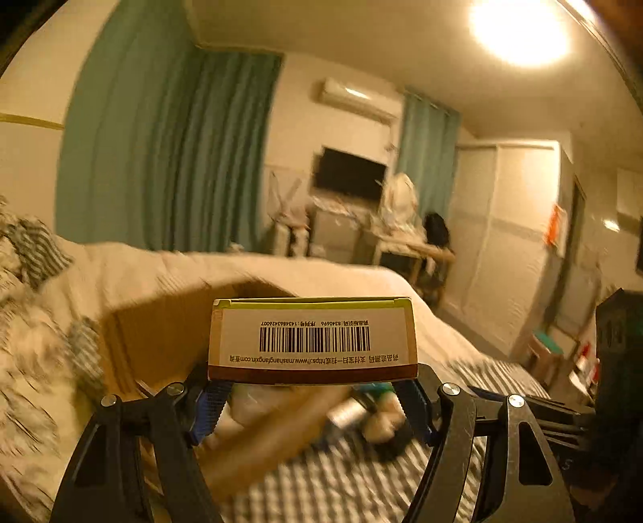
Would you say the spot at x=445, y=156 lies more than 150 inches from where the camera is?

No

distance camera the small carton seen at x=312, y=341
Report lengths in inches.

It's 3 inches away.

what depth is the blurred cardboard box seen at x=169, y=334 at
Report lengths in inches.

Roughly 12 inches.

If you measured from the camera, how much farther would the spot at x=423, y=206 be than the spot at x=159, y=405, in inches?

Approximately 96 inches.

